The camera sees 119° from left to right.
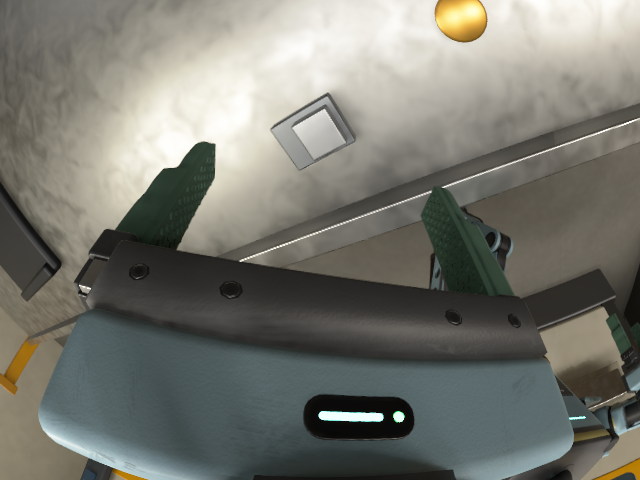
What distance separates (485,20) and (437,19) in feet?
0.23

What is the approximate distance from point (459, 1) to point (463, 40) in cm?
5.6

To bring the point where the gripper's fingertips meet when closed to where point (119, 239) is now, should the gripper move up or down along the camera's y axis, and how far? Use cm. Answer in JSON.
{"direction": "down", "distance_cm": 3.0}

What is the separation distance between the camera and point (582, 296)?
1.47 metres

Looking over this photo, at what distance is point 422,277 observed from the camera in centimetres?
174.9

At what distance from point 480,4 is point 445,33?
7.0cm

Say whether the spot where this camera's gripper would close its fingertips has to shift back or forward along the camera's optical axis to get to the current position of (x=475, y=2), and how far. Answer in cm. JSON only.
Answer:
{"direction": "forward", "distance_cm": 13.5}

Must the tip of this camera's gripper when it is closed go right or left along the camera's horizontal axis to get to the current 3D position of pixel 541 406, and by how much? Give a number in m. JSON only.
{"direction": "right", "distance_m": 0.046}

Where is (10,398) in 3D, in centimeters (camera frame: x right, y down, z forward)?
(-474.4, 243.0, 252.9)

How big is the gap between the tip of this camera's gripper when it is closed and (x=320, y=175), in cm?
34.8

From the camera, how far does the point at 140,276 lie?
0.184 feet

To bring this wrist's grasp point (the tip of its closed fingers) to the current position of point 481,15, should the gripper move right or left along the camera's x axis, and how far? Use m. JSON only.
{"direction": "right", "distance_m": 0.213}

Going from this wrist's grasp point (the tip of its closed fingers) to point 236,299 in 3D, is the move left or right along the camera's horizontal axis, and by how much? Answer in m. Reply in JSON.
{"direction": "left", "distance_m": 0.019}

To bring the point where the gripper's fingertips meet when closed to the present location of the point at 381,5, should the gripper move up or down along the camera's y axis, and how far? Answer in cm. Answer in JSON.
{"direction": "up", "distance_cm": 27.9}

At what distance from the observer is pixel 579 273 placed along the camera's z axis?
5.176 feet

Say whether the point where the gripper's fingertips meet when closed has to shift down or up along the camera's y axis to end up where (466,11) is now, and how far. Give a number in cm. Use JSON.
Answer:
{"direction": "up", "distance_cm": 27.2}

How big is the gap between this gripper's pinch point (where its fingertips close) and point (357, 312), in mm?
98

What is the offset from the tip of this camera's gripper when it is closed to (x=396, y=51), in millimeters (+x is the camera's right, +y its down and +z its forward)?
(101, -226, 206)

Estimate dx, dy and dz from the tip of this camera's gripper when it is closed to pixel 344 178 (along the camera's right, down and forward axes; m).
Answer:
(0.037, -0.069, 0.338)

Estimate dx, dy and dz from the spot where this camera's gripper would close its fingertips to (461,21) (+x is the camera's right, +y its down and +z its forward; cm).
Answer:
(18.5, -26.0, 15.7)
